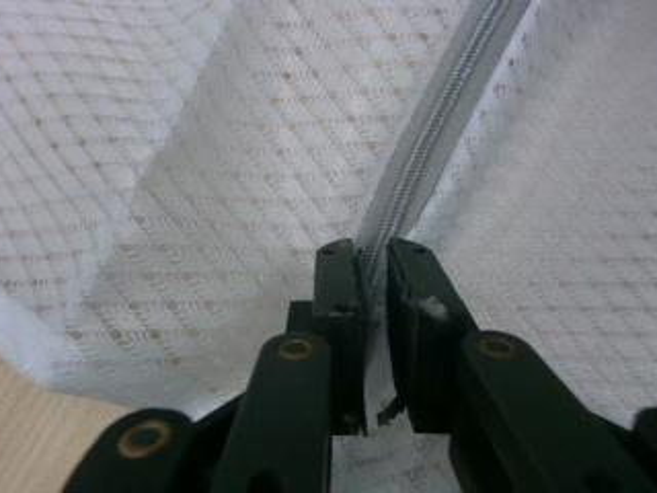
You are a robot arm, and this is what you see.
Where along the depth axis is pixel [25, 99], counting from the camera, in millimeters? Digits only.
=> 121
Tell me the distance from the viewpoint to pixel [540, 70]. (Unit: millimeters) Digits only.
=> 127
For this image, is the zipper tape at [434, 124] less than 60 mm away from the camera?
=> No.
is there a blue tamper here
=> No.
